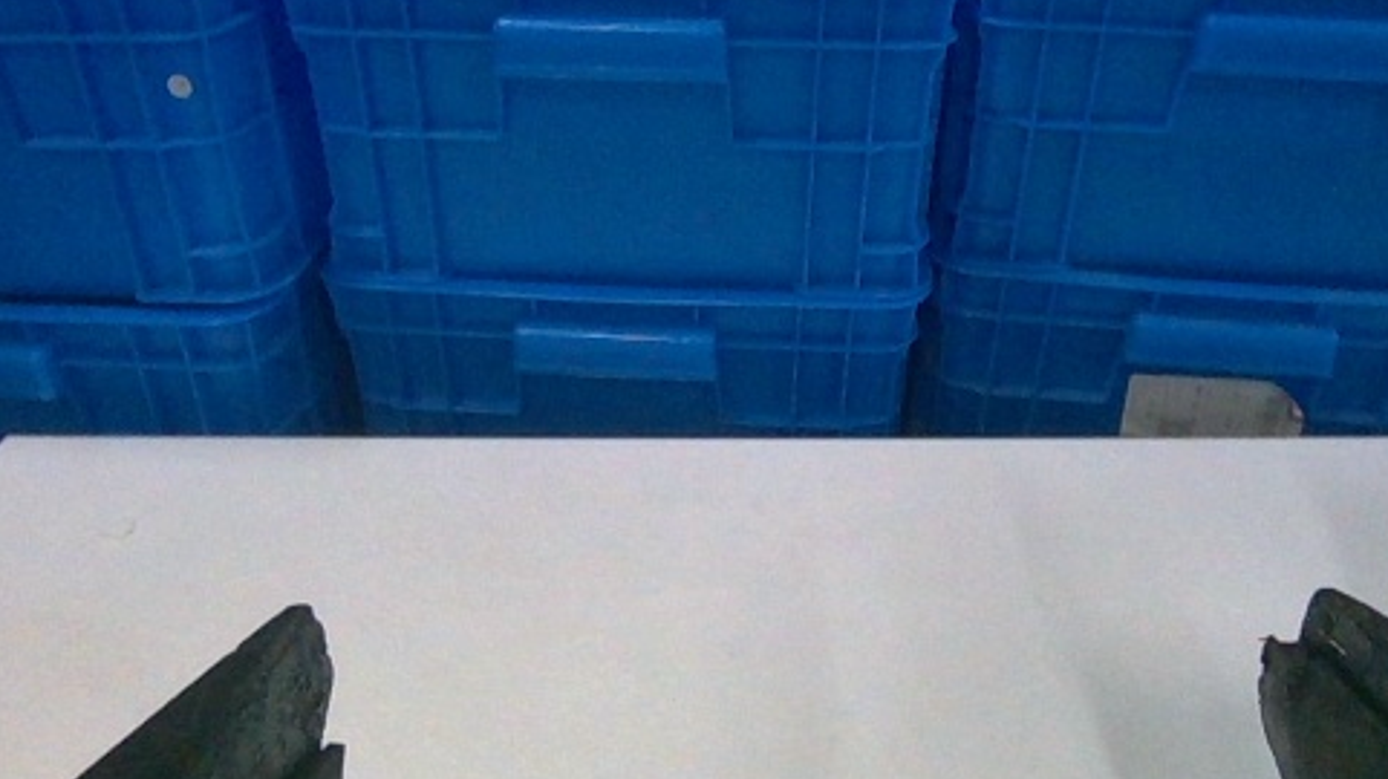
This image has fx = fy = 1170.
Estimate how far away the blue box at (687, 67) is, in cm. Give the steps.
True span ≈ 29.1 cm
Edge pixels: (309, 63), (938, 71)
Span in pixels = √((938 - 309)² + (71 - 63)²) = 629 px
Distance = focal length · true span / span in pixels = 1170 · 29.1 / 629 = 54.1 cm
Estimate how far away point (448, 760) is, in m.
0.404
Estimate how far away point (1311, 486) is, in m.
0.544
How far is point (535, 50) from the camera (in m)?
0.517
